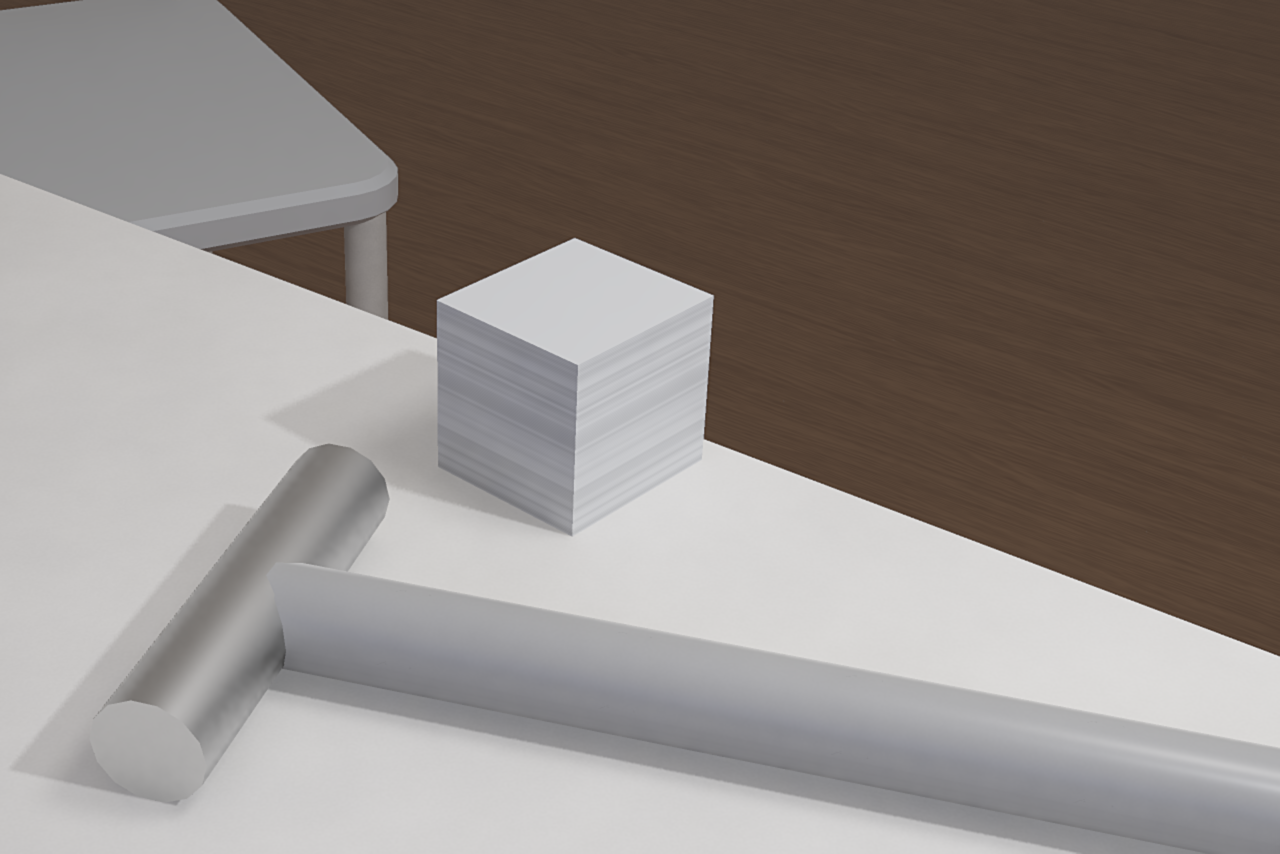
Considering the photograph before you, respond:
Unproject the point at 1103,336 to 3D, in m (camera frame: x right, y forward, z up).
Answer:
(0.495, 2.192, 0.097)

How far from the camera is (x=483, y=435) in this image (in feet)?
1.792

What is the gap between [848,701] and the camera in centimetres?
44.4

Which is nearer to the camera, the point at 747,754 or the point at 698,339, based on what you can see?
the point at 747,754

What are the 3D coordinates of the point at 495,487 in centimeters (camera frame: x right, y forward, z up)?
(-3.9, 55.1, -1.6)

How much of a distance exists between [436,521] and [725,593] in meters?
0.080

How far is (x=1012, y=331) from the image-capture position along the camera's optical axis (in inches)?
86.34

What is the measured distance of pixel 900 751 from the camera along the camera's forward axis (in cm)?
44.0

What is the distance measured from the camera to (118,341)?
61.8 cm

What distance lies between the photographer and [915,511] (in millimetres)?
1876

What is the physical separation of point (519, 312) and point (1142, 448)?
1.549 meters

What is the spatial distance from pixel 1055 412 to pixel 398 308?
2.270ft

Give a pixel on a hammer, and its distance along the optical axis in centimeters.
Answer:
(638, 689), 45.1 centimeters

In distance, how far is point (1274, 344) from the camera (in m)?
2.194

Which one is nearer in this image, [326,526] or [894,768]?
[894,768]

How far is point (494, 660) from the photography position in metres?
0.457

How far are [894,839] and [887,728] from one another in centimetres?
2.4

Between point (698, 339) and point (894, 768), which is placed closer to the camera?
point (894, 768)
